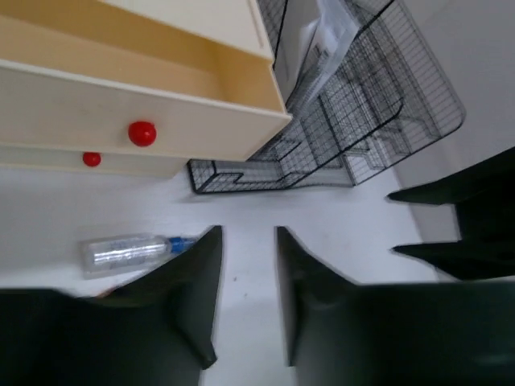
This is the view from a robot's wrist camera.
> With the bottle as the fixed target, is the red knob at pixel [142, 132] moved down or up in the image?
down
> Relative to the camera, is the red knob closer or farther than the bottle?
closer
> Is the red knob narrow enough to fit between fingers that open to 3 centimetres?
yes
